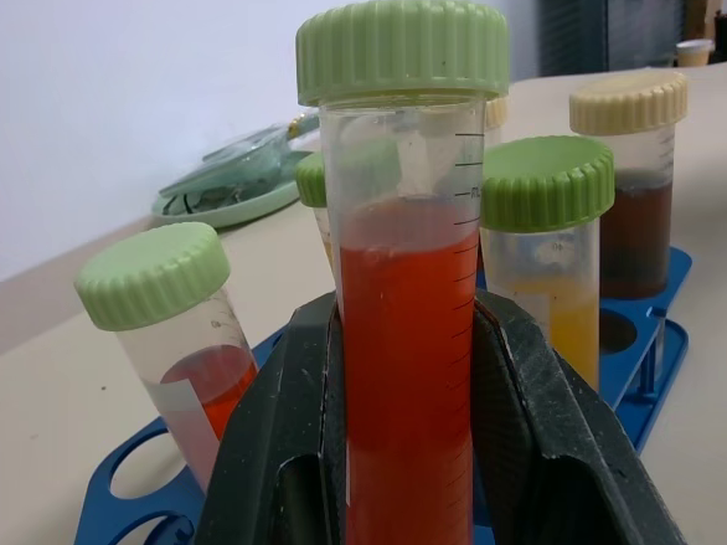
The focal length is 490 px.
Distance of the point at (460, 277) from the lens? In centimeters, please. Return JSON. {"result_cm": 7.8}
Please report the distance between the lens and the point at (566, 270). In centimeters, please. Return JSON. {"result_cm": 11.5}
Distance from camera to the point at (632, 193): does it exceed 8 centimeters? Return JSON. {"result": true}
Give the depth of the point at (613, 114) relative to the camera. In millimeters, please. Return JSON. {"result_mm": 152}
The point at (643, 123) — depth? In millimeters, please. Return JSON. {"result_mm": 150}
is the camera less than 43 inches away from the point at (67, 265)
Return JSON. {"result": true}
